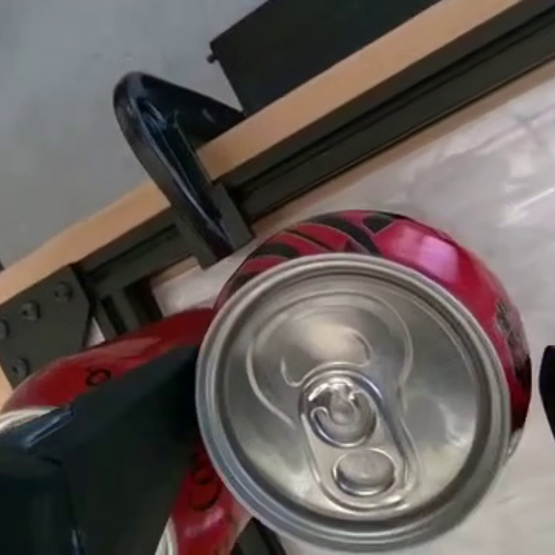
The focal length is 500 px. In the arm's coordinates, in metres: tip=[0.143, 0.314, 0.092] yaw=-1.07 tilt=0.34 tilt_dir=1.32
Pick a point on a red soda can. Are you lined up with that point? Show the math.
Red soda can: at (372, 384)
Going straight down, the gripper lands at: (360, 369)
Gap right in the image ≈ 0.006 m
Gap up in the image ≈ 0.004 m
Image right, in the arm's axes = (cos(yaw), sin(yaw)) = (cos(-1.07), sin(-1.07)) = (0.480, -0.877)
Image up, in the arm's axes = (-sin(yaw), cos(yaw)) = (0.877, 0.480)
Move = gap right × image right + gap up × image up = 0.006 × (0.480, -0.877) + 0.004 × (0.877, 0.480) = (0.006, -0.003) m
Goal = tip + move = (0.143, 0.314) + (0.006, -0.003) = (0.149, 0.311) m
Length of the move = √(0.006² + (-0.003)²) = 0.007 m
Lined up (within 0.02 m)? 0.007 < 0.02, so yes
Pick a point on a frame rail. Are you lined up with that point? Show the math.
Frame rail: at (326, 125)
Going straight down, the gripper lands at: (360, 369)
Gap right in the image ≈ -0.027 m
Gap up in the image ≈ 0.068 m
Image right, in the arm's axes = (cos(yaw), sin(yaw)) = (cos(-1.07), sin(-1.07)) = (0.480, -0.877)
Image up, in the arm's axes = (-sin(yaw), cos(yaw)) = (0.877, 0.480)
Move = gap right × image right + gap up × image up = -0.027 × (0.480, -0.877) + 0.068 × (0.877, 0.480) = (0.047, 0.056) m
Goal = tip + move = (0.143, 0.314) + (0.047, 0.056) = (0.190, 0.370) m
Length of the move = √(0.047² + 0.056²) = 0.073 m
Lined up (within 0.02 m)? 0.073 ≥ 0.02, so no
